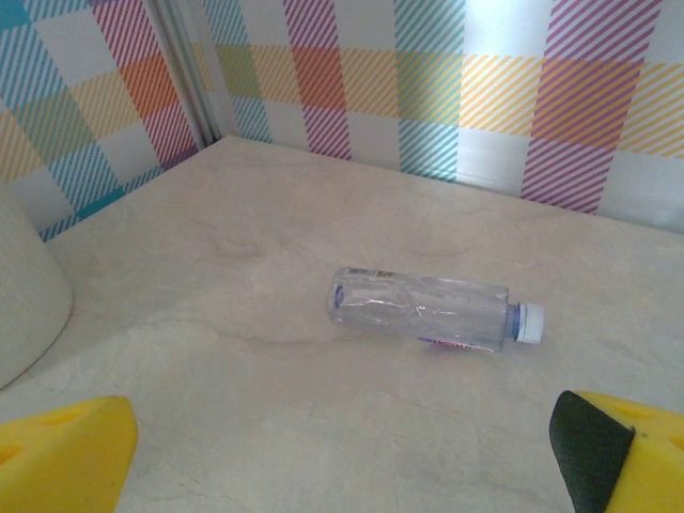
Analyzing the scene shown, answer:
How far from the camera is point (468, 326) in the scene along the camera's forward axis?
0.346m

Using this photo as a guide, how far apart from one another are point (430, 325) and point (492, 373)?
0.064 m

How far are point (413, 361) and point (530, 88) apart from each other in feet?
1.063

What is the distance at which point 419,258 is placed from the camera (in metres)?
0.470

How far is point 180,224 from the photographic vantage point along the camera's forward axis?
1.945 feet

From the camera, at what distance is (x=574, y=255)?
0.438m

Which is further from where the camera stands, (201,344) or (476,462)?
(201,344)

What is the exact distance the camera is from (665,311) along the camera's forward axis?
37.1 cm

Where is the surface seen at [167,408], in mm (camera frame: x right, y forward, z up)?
(-149, 367, -133)

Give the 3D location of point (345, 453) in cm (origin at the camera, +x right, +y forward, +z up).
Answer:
(0.7, 31.5, -14.8)

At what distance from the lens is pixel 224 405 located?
0.361m

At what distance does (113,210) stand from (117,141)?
143mm

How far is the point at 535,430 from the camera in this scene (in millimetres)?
309

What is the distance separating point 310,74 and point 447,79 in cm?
21.6

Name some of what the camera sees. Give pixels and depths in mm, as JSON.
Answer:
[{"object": "white cap", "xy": [529, 323], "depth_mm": 334}]

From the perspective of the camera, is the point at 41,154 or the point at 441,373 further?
the point at 41,154

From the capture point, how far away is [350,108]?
616mm

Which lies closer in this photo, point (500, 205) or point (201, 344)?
point (201, 344)
